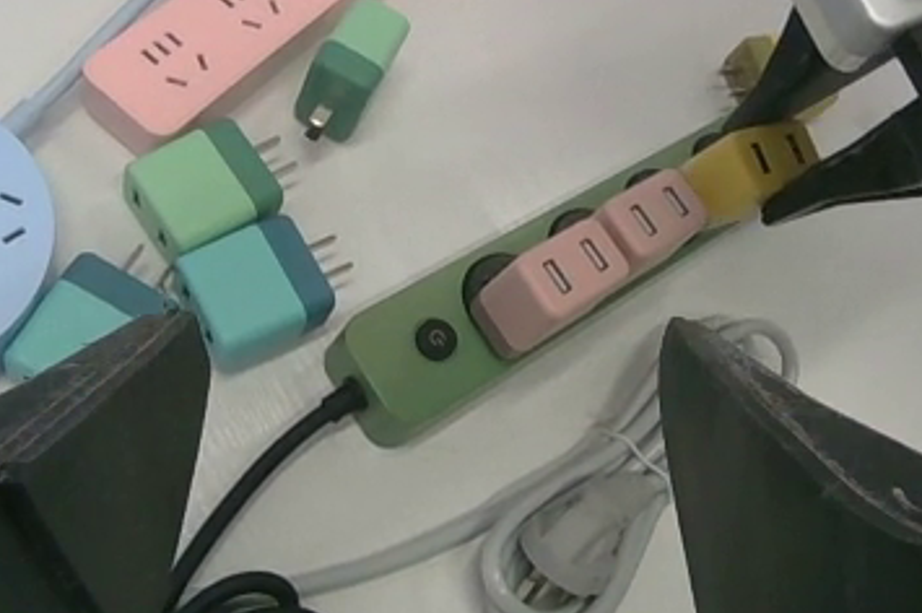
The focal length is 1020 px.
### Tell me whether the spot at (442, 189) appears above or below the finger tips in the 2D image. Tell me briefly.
In the 2D image, the spot at (442, 189) is above the finger tips.

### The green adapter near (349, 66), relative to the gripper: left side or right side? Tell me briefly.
Left, judging by the image.

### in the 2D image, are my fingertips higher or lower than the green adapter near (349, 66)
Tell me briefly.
The fingertips are lower in the 2D image.

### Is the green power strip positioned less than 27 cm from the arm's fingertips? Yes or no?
Yes

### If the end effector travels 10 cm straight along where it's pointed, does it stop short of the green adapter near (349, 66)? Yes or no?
Yes

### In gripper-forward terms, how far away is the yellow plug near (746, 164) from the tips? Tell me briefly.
It's 17 cm.

